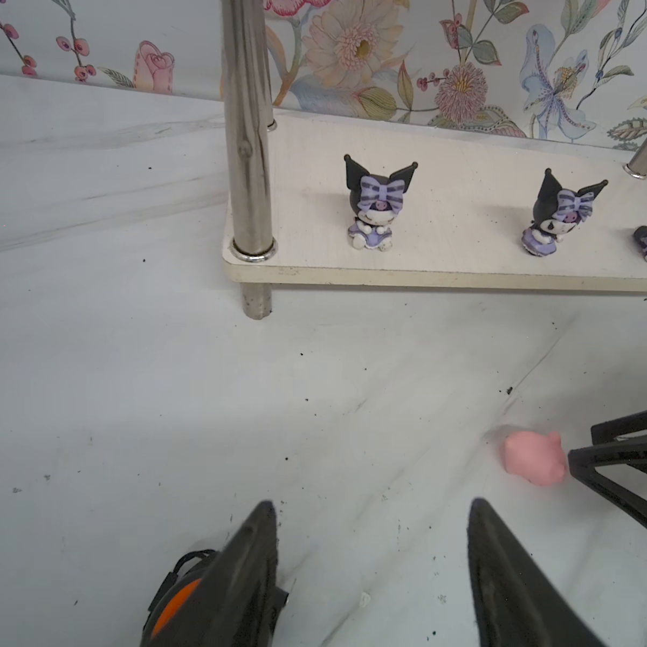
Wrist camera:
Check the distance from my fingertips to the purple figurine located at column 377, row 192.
19 centimetres
